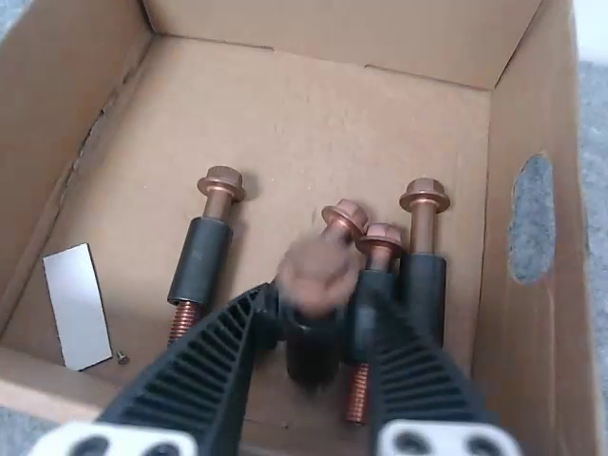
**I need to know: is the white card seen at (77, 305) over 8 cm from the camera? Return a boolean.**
True

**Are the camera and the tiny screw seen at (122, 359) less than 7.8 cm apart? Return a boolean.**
False

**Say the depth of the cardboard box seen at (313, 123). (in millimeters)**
About 207 mm.

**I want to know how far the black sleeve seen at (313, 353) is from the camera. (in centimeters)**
About 12.5 cm.

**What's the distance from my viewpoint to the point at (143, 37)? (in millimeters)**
About 221 mm.

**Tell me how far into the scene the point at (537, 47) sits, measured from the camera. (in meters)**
About 0.177 m.

